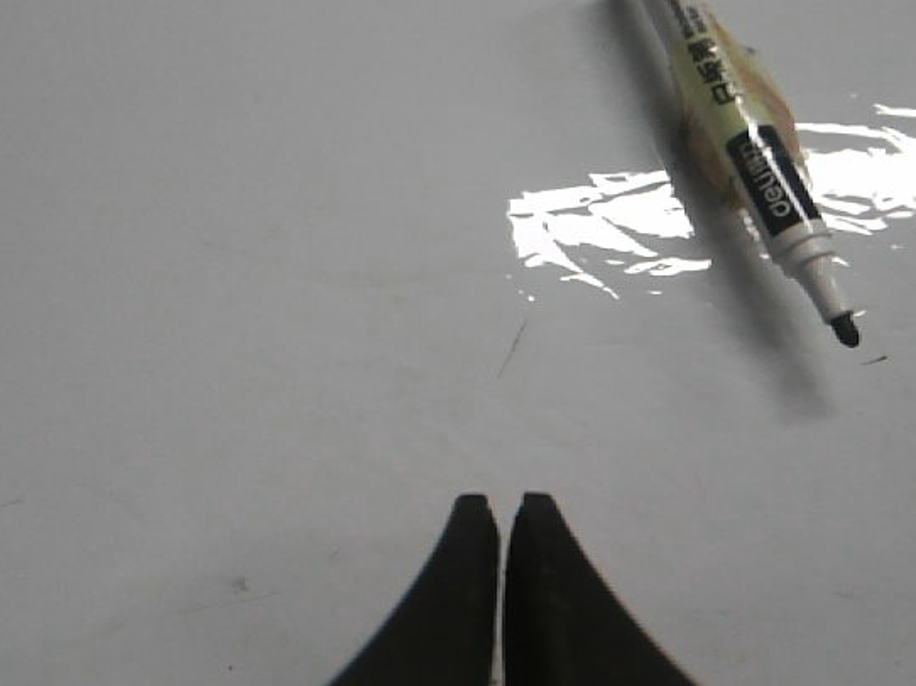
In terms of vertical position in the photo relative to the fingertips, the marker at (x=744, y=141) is further up.
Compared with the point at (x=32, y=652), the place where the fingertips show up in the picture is higher.
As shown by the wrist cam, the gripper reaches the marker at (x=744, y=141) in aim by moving up.
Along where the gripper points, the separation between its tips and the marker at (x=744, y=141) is 0.113 meters.
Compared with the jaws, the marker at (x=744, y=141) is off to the right.
